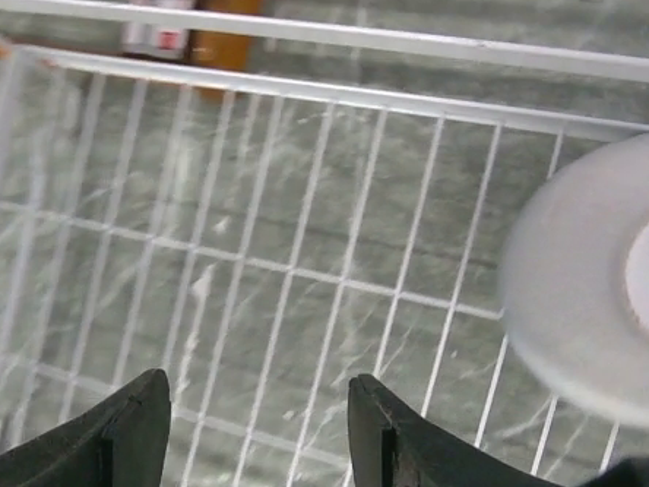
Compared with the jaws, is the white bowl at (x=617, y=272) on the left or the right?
right
